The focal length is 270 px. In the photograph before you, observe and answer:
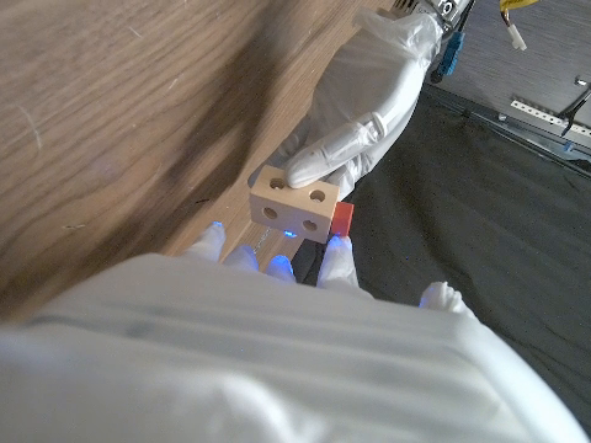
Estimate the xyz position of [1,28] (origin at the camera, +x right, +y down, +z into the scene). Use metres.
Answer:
(-0.117, -0.071, 0.118)

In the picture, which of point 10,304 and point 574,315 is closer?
point 10,304

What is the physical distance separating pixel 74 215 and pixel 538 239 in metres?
1.043

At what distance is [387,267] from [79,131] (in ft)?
2.281

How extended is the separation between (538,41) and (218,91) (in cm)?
214.9

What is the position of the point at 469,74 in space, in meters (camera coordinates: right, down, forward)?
(1.202, -0.932, 1.860)

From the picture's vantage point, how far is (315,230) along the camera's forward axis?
204 mm

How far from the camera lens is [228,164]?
0.289m

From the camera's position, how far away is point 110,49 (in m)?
0.153

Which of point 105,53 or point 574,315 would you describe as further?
point 574,315

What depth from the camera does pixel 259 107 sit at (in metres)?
0.296

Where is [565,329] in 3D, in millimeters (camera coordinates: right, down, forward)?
(690, 255, 659)

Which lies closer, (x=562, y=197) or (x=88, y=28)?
(x=88, y=28)

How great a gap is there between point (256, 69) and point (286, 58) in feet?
0.177

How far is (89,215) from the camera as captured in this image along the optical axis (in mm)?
181

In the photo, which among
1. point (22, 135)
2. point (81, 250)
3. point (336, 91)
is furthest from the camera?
point (336, 91)

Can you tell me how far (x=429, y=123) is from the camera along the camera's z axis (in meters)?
0.977

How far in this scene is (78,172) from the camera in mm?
165

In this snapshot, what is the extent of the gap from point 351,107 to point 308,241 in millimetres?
543

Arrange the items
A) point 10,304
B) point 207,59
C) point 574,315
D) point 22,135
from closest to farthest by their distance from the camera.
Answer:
point 22,135
point 10,304
point 207,59
point 574,315

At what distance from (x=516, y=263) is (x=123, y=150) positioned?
92.9 cm

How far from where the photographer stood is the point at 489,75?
1.797 meters

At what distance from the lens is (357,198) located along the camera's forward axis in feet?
2.709
